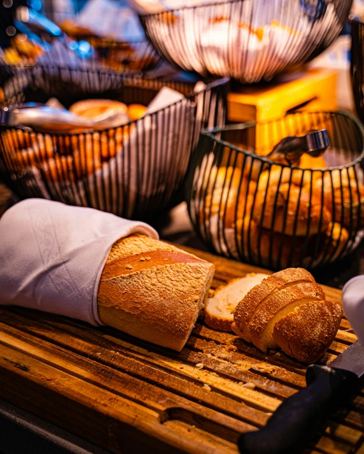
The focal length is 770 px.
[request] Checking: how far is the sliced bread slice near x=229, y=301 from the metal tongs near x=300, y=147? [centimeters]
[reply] 24.3
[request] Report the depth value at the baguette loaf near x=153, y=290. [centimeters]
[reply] 101.2
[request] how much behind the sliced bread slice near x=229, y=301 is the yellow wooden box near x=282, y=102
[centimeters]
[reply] 41.2
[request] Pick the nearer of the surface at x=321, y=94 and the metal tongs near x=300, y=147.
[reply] metal tongs near x=300, y=147
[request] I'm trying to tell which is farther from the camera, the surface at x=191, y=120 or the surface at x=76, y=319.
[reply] surface at x=191, y=120
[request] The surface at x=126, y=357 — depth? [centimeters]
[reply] 100.6
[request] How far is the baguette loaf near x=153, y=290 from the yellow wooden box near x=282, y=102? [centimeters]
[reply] 62.4
